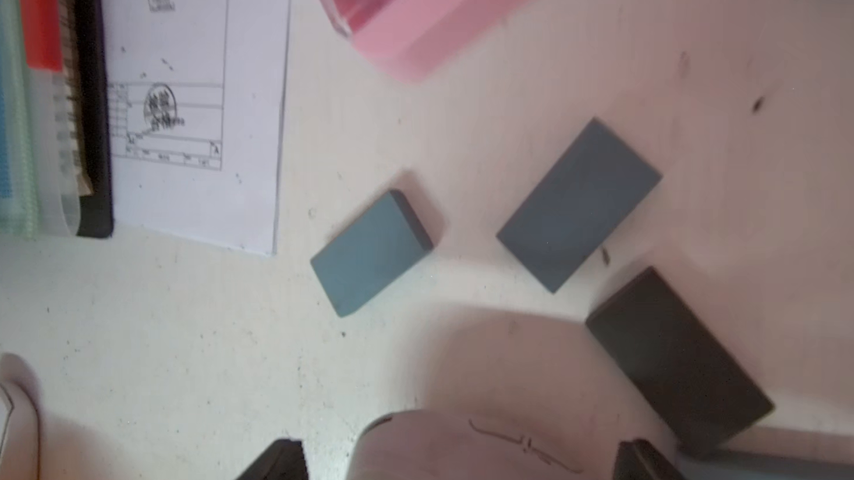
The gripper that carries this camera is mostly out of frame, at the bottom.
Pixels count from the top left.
What's the offset between my fingertips and the pink case at column 410, row 27, per axis of my own frame in cm? Use a full sentence. To bring the fingertips to the pink case at column 410, row 27, the gripper must move 2.1 cm left, 8.9 cm up and 8.6 cm forward.
